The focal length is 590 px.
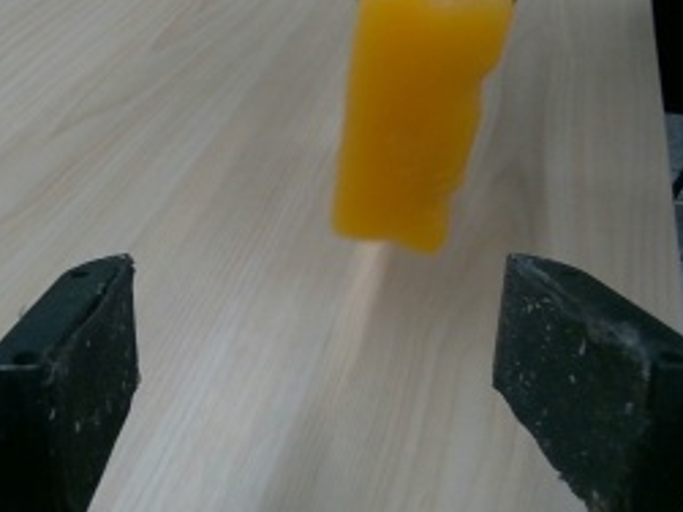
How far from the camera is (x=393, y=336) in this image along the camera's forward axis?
0.655 feet

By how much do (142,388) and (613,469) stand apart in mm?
138

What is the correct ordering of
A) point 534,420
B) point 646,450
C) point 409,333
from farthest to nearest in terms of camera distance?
point 409,333 > point 534,420 > point 646,450

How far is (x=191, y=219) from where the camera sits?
22.8 centimetres

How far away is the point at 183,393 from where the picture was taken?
0.177 m

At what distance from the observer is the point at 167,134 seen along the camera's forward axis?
0.264 m

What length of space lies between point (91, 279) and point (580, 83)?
0.992 feet

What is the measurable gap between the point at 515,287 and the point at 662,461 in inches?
1.28

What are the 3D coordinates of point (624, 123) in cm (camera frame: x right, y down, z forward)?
(13.3, -6.3, 29.8)

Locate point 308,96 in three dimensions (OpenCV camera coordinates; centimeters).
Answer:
(-1.7, -7.9, 29.5)

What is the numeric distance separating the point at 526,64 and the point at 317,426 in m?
0.245

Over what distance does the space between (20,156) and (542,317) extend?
23.5 centimetres

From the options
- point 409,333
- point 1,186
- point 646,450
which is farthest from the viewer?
point 1,186

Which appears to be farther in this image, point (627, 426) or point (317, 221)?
point (317, 221)

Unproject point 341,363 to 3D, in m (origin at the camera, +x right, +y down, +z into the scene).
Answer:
(-0.001, 0.034, 0.190)

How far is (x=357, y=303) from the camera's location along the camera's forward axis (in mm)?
208

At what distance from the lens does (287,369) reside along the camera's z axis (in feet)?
0.613

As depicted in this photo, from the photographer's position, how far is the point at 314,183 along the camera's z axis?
249 millimetres

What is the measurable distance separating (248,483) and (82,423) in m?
0.099

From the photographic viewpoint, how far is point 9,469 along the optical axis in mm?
63

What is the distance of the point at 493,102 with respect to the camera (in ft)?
0.999

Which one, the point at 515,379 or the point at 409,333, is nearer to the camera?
the point at 515,379

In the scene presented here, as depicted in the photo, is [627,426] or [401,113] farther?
[401,113]
